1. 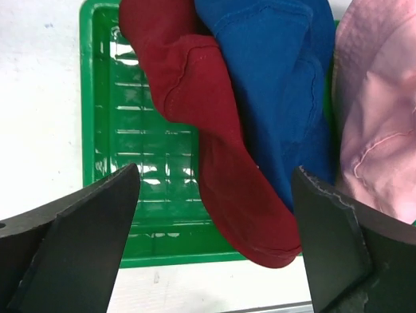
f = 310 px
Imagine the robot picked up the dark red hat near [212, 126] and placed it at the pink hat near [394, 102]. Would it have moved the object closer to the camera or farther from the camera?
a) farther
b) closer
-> a
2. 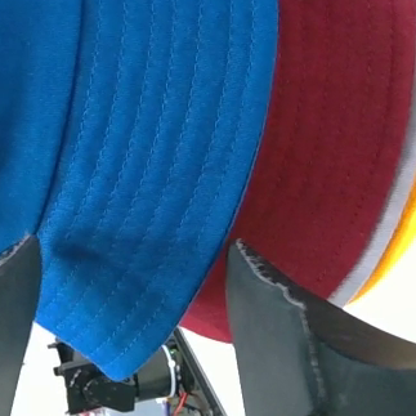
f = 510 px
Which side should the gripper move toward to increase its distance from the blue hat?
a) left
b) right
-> b
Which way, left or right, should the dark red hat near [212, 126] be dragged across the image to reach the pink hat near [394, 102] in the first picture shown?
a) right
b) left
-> a
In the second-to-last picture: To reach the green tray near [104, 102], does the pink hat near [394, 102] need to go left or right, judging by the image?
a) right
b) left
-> b
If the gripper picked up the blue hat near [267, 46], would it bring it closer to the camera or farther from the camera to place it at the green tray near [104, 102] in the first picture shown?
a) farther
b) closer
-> a
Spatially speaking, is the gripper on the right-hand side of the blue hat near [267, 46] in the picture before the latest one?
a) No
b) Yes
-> a
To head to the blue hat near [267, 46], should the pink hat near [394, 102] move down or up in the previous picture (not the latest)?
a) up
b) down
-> a
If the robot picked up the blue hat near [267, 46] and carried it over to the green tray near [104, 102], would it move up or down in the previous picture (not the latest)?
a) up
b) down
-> b
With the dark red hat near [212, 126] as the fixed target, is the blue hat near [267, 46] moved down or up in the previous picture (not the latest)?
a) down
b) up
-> a
